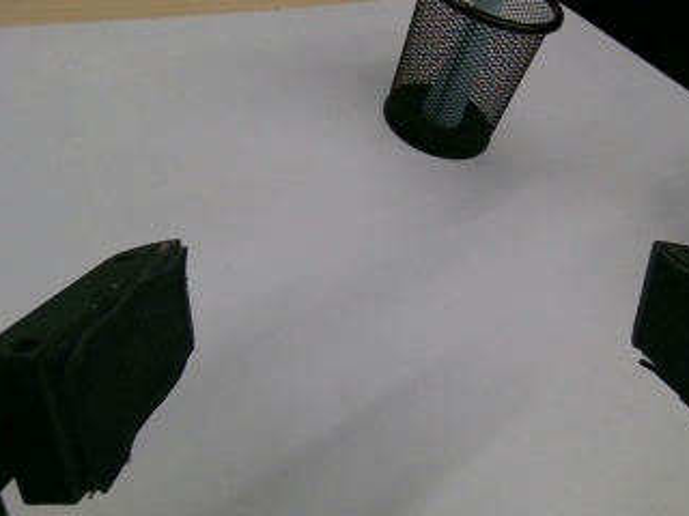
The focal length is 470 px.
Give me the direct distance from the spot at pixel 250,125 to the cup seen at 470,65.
14.1 cm
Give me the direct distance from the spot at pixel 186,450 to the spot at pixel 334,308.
8.9 cm
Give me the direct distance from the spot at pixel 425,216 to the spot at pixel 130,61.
21.9 cm
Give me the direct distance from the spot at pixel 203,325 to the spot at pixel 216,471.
6.3 cm
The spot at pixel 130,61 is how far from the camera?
31.8 cm
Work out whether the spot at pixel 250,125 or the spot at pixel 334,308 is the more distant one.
the spot at pixel 250,125
